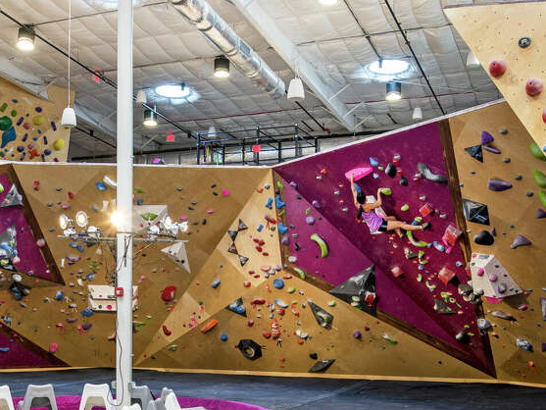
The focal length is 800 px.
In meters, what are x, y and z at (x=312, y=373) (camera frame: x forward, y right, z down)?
(12.75, 0.61, 2.67)

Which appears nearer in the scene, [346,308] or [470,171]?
[470,171]

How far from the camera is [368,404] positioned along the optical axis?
947 cm

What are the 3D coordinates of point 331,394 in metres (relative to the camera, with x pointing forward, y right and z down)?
(10.39, 0.75, 2.45)

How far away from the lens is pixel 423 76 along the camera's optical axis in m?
16.9

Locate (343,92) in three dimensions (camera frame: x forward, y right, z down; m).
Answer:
(18.21, 1.55, -2.50)

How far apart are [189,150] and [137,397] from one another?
15934 millimetres

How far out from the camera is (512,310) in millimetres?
10274

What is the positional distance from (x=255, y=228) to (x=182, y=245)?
1.27 metres

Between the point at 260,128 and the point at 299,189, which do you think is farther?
the point at 260,128

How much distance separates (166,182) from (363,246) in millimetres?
3526

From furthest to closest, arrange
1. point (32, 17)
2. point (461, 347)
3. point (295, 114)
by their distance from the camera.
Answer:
point (295, 114), point (32, 17), point (461, 347)

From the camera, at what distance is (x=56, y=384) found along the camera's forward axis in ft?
37.3

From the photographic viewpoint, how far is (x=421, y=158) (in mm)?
9967

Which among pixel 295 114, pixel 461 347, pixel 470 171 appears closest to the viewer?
pixel 470 171

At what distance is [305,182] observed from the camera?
1200cm

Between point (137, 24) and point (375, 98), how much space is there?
680cm

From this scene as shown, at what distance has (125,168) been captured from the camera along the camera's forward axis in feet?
31.6

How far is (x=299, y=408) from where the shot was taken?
9091 mm

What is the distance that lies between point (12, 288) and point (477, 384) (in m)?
7.42

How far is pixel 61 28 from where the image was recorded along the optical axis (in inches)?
554

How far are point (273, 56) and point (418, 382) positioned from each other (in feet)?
23.8

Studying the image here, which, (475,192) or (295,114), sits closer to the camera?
(475,192)
